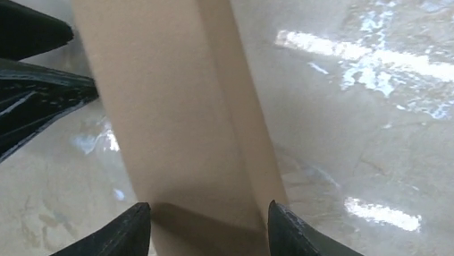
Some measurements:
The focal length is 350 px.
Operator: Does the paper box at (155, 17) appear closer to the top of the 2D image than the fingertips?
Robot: Yes.
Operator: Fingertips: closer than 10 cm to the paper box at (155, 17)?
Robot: Yes.
